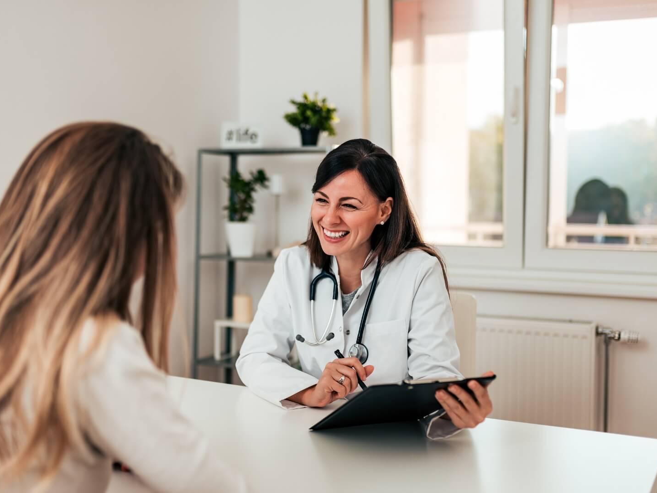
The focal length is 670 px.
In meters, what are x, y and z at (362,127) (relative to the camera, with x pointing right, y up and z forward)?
(0.16, 0.55, 3.11)

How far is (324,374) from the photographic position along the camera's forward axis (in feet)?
4.65

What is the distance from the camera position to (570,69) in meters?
2.78

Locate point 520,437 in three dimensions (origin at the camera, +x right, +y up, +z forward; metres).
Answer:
(0.36, -0.36, 1.26)

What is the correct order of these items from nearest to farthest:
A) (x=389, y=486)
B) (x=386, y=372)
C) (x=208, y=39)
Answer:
(x=389, y=486) < (x=386, y=372) < (x=208, y=39)

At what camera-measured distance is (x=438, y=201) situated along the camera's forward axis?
3.09 metres

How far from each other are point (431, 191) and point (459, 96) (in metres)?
0.44

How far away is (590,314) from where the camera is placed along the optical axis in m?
2.66

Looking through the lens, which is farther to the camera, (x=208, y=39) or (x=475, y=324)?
(x=208, y=39)

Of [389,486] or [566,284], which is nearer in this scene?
[389,486]

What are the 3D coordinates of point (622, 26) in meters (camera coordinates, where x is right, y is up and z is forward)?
(1.18, 0.89, 2.69)

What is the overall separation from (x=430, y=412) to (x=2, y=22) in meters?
1.88

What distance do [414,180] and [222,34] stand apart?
3.81ft

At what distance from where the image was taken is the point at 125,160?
2.61 feet

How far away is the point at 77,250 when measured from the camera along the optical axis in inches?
29.4

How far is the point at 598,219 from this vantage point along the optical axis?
279 centimetres

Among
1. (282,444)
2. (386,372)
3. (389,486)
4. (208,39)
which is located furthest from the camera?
(208,39)

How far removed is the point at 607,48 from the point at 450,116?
2.29 feet

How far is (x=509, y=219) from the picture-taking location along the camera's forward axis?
2879 millimetres

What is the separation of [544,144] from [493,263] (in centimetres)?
55

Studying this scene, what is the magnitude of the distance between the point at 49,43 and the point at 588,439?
214cm

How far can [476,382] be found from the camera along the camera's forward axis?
3.91ft
